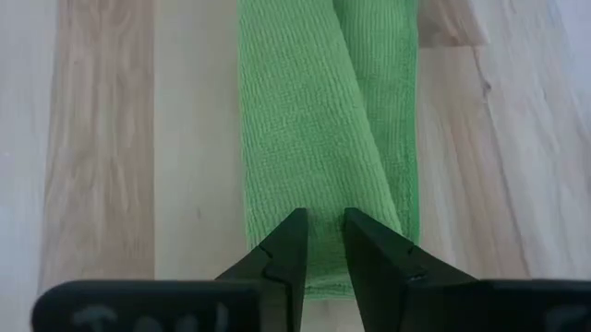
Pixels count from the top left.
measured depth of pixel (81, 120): 5.3 inches.
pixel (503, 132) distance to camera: 5.8 inches.
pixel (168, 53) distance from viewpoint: 5.7 inches.
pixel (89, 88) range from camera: 5.4 inches.
